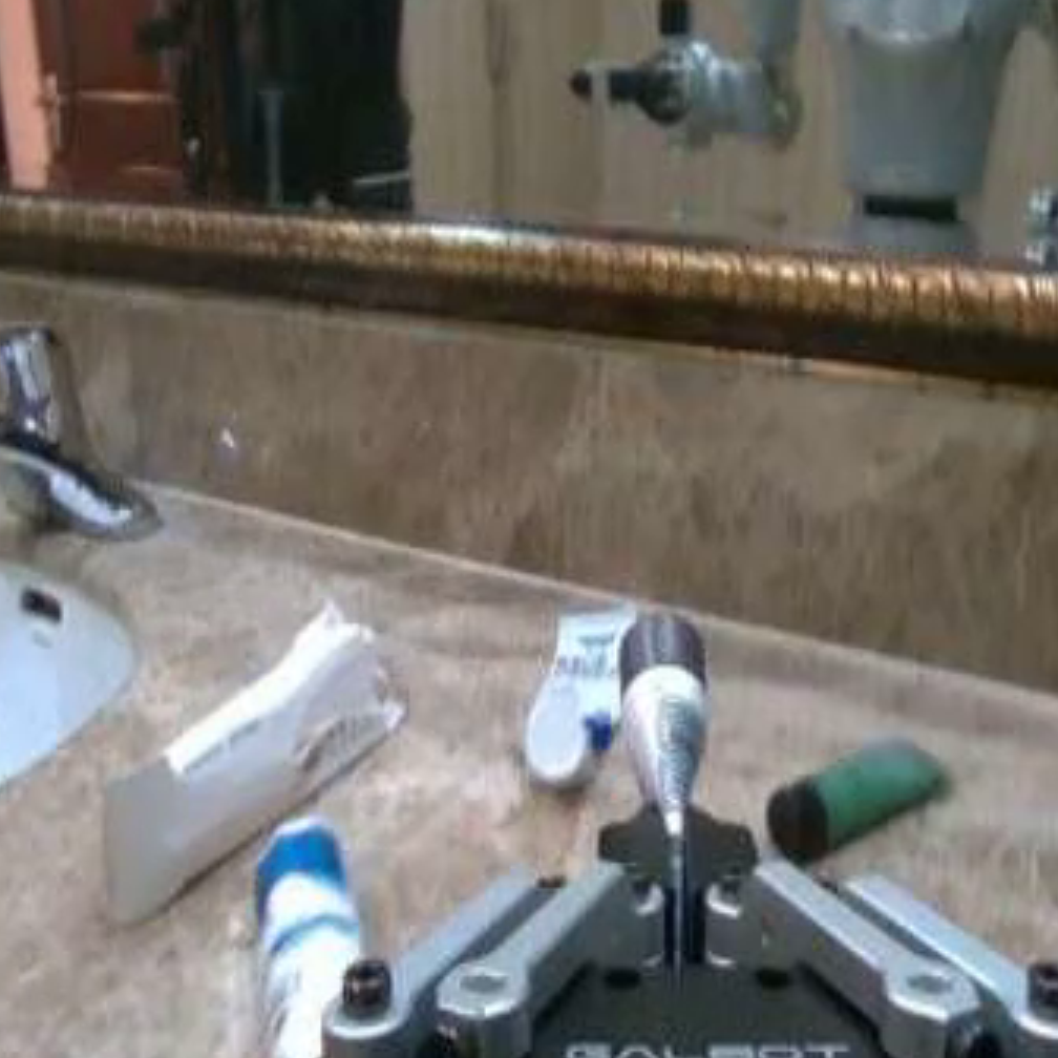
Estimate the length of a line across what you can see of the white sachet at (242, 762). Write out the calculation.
Actual size: about 15.9 cm
Opposite edges: (105, 875), (378, 652)
Size in the image = sqrt((378 - 105)^2 + (875 - 652)^2) = 353 px
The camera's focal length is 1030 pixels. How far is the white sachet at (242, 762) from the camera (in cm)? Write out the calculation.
Distance = focal length * actual size / size in the image = 1030 * 15.9 / 353 = 46.4 cm
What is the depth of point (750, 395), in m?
0.611
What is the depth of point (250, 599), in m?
0.680
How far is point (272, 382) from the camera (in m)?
0.769
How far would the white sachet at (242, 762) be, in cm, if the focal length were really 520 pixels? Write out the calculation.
Distance = focal length * actual size / size in the image = 520 * 15.9 / 353 = 23.4 cm
